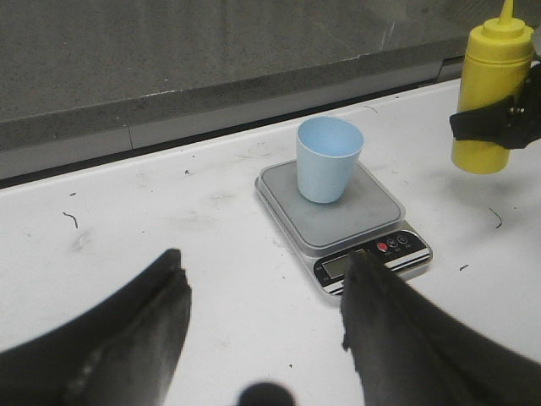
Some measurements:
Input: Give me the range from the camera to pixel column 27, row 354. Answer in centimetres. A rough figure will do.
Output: 7 centimetres.
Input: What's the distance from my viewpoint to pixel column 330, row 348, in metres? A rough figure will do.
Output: 0.40 metres.
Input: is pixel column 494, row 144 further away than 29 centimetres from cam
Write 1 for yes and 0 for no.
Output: 1
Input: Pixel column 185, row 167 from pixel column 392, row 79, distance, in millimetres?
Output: 418 millimetres.
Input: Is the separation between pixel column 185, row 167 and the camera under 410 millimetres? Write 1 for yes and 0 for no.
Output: 0
